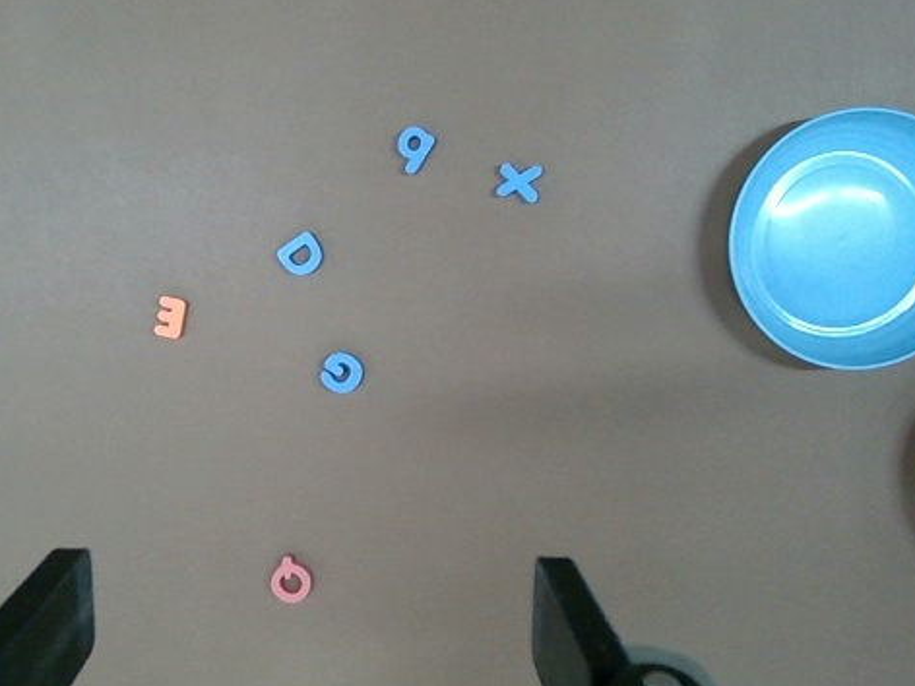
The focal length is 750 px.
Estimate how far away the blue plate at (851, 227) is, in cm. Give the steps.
Physical span ≈ 19.7 cm
Edge pixels: (851, 109), (851, 369)
Span in pixels = 369 − 109 = 260 px
Depth = focal length × physical span ÷ span in pixels = 750 × 19.7 ÷ 260 = 56.8 cm
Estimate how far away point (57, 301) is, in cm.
60.4
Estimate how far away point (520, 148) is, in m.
0.587
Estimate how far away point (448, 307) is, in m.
0.599
